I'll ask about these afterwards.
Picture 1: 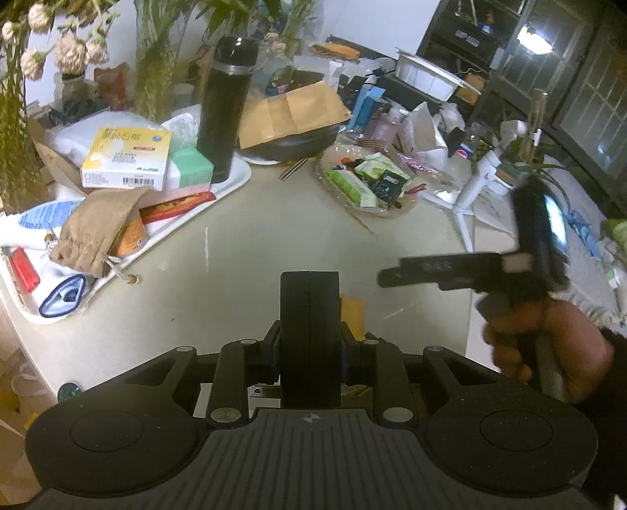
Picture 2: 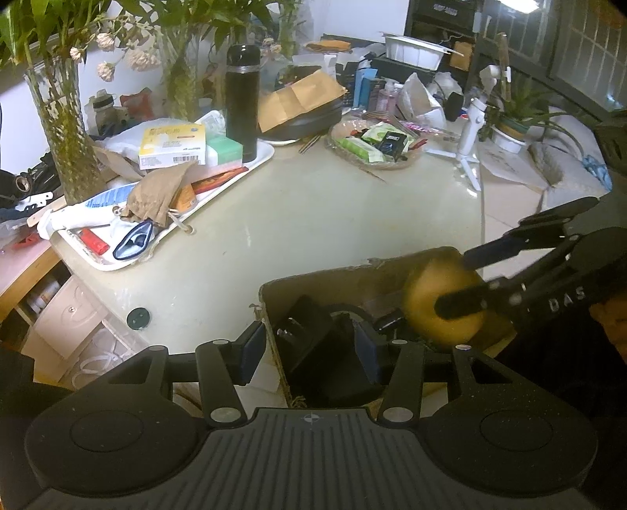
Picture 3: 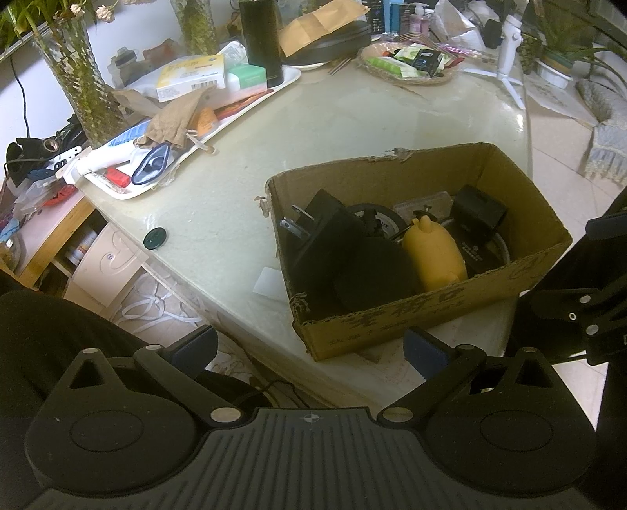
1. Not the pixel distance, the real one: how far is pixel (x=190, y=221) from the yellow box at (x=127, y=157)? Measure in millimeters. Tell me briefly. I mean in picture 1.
Best guess: 134 millimeters.
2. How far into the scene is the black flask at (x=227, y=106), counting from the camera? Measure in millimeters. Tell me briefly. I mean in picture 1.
About 368 millimeters.
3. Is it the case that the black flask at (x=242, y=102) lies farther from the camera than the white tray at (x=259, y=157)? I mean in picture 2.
no
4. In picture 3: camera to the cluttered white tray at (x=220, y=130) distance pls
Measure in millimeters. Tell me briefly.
391 millimeters or so.
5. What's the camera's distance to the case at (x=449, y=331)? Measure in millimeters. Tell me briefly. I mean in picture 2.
It's about 198 millimeters away.
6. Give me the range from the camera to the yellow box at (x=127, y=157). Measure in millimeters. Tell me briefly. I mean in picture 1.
Depth: 292 millimeters.
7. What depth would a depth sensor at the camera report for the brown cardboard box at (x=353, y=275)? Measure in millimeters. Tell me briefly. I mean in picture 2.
Looks like 297 millimeters.
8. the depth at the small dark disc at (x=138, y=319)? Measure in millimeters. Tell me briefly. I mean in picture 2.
297 millimeters.
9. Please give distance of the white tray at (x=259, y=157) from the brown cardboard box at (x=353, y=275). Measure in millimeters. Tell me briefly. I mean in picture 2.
391 millimeters
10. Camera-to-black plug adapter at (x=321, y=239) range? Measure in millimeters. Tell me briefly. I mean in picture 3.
I'd say 181 millimeters.
